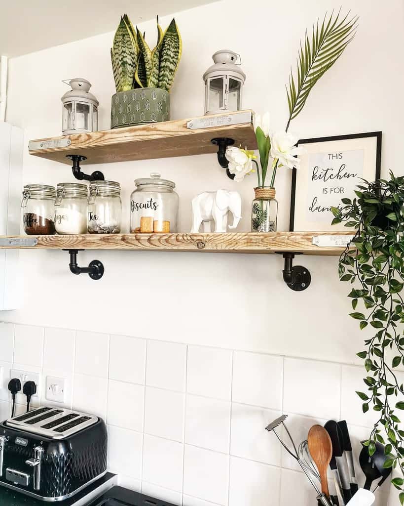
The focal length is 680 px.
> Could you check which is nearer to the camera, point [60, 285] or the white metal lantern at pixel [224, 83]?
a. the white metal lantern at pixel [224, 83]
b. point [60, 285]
a
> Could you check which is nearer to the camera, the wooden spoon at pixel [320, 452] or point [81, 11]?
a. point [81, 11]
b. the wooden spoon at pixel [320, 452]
b
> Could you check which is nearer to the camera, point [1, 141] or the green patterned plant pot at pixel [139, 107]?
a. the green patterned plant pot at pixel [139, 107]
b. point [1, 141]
a
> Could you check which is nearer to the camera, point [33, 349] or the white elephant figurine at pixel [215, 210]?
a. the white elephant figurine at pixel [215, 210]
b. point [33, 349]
a
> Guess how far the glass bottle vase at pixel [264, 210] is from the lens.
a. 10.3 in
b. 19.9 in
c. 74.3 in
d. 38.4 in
c
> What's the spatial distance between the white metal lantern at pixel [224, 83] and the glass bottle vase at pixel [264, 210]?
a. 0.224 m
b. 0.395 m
b
